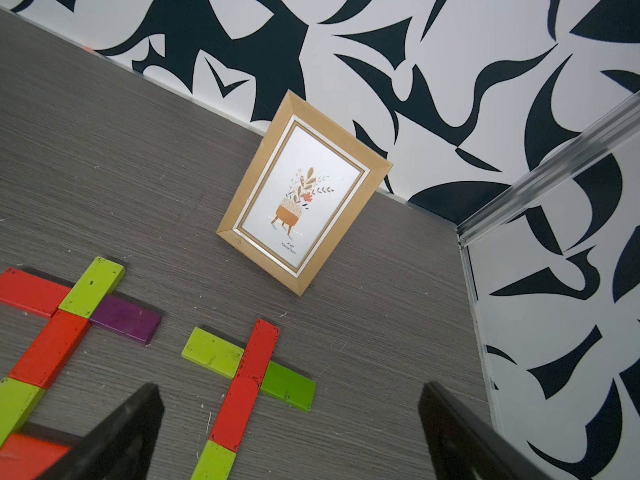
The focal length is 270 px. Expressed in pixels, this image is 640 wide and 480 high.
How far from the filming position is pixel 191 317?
298 mm

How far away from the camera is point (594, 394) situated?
361 millimetres

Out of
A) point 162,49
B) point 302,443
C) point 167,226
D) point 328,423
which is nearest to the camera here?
point 302,443

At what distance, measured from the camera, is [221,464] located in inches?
9.17

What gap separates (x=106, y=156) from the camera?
0.36m

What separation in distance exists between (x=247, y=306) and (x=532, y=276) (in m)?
0.47

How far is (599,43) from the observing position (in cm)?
39.6

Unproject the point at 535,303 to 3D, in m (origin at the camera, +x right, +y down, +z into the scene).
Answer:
(0.342, 0.095, 0.465)

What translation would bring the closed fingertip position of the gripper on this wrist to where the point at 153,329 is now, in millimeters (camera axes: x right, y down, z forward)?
(-166, 35, 168)

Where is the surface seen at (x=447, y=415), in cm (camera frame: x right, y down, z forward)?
(3.7, 4.9, 8.3)

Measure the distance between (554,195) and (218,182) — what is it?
0.57m

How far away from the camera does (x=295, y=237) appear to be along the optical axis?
34.7 centimetres

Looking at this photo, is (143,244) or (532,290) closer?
(143,244)

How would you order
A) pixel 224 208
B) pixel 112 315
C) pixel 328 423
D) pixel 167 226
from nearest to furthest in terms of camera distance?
pixel 112 315, pixel 328 423, pixel 167 226, pixel 224 208

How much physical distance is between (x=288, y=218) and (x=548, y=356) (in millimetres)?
420

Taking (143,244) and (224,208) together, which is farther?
(224,208)

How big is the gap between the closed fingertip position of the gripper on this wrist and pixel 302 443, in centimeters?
24.0

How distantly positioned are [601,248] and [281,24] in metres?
0.56

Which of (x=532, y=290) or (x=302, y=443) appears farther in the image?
(x=532, y=290)

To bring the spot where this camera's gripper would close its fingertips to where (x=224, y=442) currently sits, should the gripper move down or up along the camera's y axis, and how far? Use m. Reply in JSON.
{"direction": "down", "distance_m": 0.125}

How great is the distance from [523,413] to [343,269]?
324 mm

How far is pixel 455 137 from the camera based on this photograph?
509 mm

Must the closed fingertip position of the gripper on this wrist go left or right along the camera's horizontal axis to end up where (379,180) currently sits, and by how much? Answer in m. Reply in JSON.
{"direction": "right", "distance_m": 0.072}

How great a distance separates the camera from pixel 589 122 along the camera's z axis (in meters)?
0.46

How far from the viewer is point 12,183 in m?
0.29

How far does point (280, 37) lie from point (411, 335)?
0.48 meters

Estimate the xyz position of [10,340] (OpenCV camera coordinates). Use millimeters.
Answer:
(-292, 88, 225)
